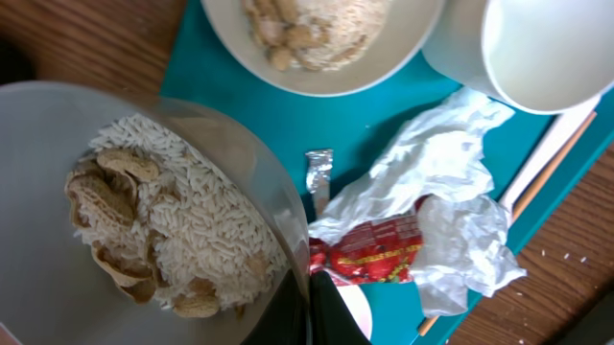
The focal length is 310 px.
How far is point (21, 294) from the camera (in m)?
0.101
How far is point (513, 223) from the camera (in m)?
0.262
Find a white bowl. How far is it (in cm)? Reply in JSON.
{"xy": [414, 13], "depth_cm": 16.6}
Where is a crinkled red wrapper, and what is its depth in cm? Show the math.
Pixel: (371, 257)
Opposite edges: (358, 225), (375, 281)
Span in pixels = √((375 − 358)² + (281 − 225)²) = 59 px
Real span ≈ 3.9 cm
Distance = focal length × real span / span in pixels = 310 × 3.9 / 59 = 20.5 cm
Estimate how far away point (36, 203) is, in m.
0.102
